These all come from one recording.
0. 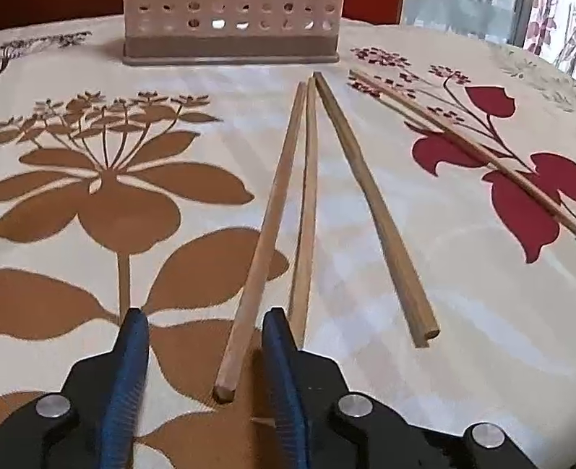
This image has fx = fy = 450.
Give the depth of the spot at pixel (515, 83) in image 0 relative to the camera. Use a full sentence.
The estimated depth of the spot at pixel (515, 83) in image 0 from the camera is 0.418 meters.
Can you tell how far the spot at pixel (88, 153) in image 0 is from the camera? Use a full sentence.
The z-distance from the camera to the spot at pixel (88, 153) in image 0 is 0.213 meters.
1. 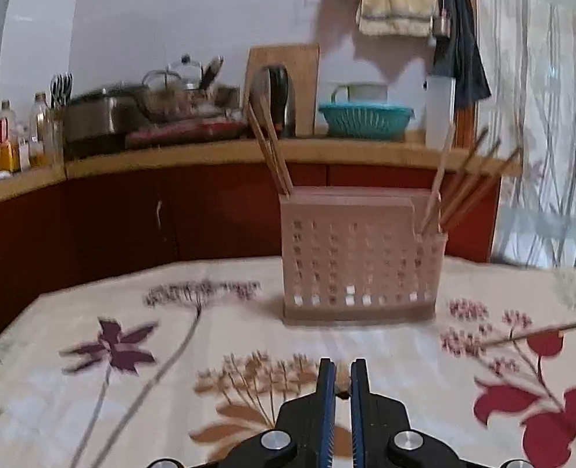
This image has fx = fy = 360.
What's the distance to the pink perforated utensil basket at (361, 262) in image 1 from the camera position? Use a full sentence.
In camera coordinates, the pink perforated utensil basket at (361, 262) in image 1 has a depth of 0.370 meters.
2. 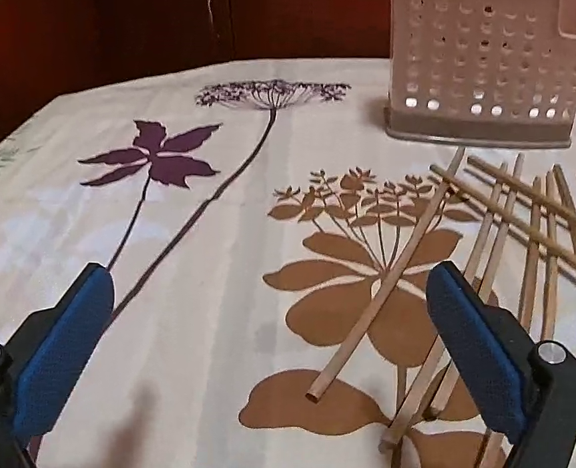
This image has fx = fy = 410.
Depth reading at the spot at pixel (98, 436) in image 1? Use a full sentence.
Measured from the camera, the spot at pixel (98, 436) in image 1 is 0.231 meters away.
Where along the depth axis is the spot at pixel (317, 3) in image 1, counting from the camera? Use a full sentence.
The photo places the spot at pixel (317, 3) in image 1 at a depth of 1.126 meters.
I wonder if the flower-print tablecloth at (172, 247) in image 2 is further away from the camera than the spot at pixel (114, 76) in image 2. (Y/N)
N
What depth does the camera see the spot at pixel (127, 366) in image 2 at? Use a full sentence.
The spot at pixel (127, 366) in image 2 is at a depth of 0.185 meters.
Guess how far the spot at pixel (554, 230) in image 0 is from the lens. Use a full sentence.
Measured from the camera, the spot at pixel (554, 230) in image 0 is 0.214 meters away.
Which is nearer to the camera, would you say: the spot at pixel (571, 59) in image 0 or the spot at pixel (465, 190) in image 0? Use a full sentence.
Checking the spot at pixel (571, 59) in image 0 against the spot at pixel (465, 190) in image 0, the one with less depth is the spot at pixel (465, 190) in image 0.
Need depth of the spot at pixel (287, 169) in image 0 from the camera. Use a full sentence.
In camera coordinates, the spot at pixel (287, 169) in image 0 has a depth of 0.219 meters.
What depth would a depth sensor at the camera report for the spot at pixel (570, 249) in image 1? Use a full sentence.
Seen from the camera, the spot at pixel (570, 249) in image 1 lies at a depth of 1.288 meters.
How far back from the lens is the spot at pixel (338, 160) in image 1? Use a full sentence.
Seen from the camera, the spot at pixel (338, 160) in image 1 lies at a depth of 0.706 meters.
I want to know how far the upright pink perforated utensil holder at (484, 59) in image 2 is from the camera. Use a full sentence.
From where the picture was taken, the upright pink perforated utensil holder at (484, 59) in image 2 is about 0.276 meters away.
